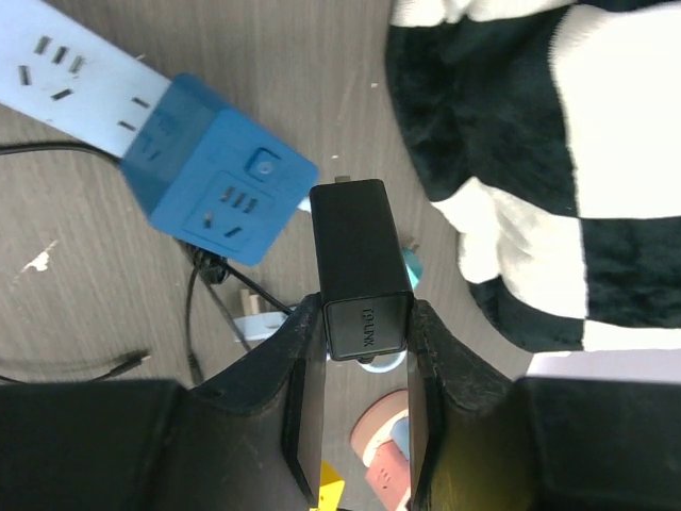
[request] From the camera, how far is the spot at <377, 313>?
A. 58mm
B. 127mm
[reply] B.
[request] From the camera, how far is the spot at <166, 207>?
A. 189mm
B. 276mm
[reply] A.
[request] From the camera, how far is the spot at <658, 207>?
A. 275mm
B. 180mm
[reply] A.
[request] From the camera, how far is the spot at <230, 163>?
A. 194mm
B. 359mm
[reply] A.
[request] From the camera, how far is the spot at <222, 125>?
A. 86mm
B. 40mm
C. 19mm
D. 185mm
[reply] D.
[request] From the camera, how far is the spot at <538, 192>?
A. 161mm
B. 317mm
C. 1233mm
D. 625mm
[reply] B.
